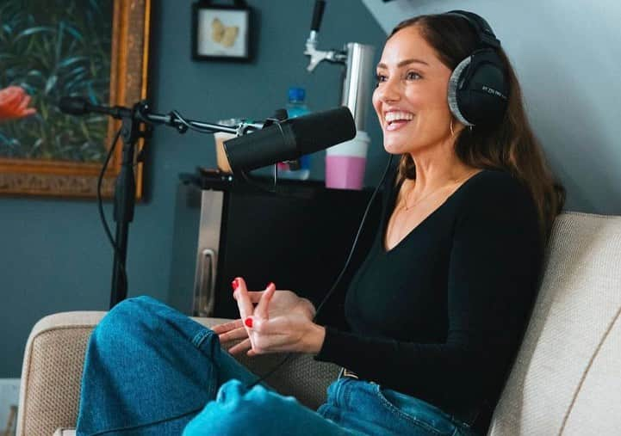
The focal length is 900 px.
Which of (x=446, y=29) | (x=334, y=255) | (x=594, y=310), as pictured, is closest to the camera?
(x=594, y=310)

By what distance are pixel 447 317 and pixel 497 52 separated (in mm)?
440

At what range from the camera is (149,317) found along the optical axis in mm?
1353

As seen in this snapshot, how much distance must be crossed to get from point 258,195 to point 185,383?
62cm

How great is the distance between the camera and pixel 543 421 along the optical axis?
121 centimetres

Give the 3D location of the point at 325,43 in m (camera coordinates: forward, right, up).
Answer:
(2.50, 0.04, 0.49)

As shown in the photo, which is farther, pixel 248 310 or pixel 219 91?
pixel 219 91

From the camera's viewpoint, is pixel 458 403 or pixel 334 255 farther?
pixel 334 255

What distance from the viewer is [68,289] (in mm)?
2459

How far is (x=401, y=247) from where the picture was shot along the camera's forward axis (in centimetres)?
140

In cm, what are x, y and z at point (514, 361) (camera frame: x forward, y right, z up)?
(132, 30, -21)

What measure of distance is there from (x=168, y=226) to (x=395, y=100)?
1169 millimetres

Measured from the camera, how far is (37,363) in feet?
4.64

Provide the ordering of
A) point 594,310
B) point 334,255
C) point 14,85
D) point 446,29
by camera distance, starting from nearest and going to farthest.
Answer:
point 594,310 → point 446,29 → point 334,255 → point 14,85

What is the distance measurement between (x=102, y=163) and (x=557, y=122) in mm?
1227

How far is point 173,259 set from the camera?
2424mm

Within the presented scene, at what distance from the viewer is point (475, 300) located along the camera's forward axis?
4.07 feet

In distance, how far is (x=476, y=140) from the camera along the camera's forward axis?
1488 mm

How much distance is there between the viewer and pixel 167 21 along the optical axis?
7.97 ft

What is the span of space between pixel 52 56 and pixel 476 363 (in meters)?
1.56

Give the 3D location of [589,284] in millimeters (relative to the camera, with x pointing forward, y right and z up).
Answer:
(1251, 389, -93)

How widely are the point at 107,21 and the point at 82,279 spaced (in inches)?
27.7

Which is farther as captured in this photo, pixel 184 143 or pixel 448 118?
pixel 184 143
